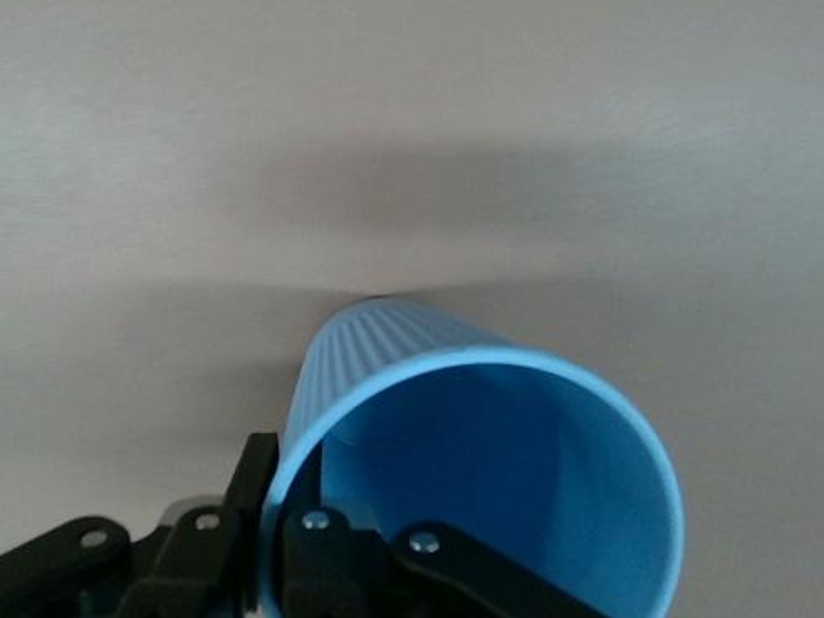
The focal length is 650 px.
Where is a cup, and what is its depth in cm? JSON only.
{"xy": [480, 434], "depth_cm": 20.3}
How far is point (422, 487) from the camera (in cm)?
20.4
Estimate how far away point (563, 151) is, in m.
0.217
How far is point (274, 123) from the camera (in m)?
0.211
